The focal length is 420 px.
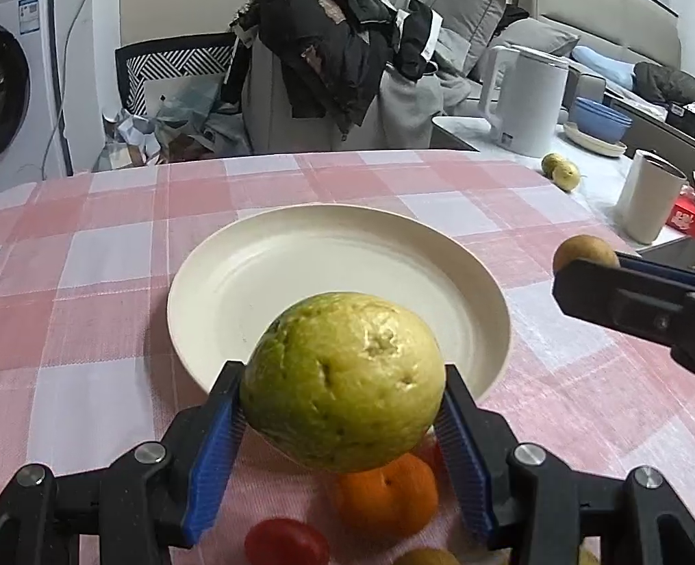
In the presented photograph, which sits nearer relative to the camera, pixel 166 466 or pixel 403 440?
pixel 166 466

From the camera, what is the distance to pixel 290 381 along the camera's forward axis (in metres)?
0.095

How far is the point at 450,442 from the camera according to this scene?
99 millimetres

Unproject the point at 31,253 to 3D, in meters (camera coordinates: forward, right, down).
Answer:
(0.277, -0.262, -0.021)

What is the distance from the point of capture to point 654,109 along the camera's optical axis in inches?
40.99

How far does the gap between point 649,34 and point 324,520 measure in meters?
3.524

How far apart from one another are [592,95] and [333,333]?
189.3cm

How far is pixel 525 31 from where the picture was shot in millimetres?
1410

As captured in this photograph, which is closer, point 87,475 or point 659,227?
point 87,475

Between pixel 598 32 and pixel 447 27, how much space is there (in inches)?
58.55

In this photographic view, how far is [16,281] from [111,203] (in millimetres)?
128

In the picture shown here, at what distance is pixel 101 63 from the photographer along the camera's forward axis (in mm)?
1109

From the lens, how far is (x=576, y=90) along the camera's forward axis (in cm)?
140.2

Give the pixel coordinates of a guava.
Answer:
(345,381)

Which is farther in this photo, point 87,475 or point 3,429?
point 3,429

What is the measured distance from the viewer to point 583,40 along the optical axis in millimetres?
1906

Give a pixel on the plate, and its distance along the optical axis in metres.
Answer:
(242, 306), 0.255 metres

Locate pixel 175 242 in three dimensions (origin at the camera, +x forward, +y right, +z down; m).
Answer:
(0.310, -0.135, -0.031)

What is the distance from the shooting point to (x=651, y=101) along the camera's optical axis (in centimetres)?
154.9
